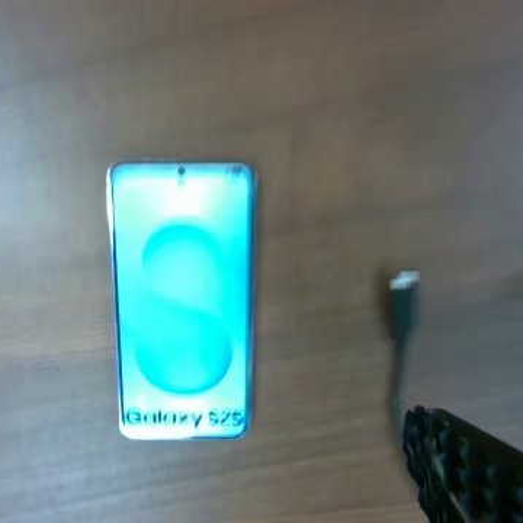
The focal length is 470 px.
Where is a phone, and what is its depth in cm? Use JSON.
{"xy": [180, 204], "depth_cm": 22.6}
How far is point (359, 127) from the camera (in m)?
0.225
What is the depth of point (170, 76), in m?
0.219
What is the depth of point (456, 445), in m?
0.084
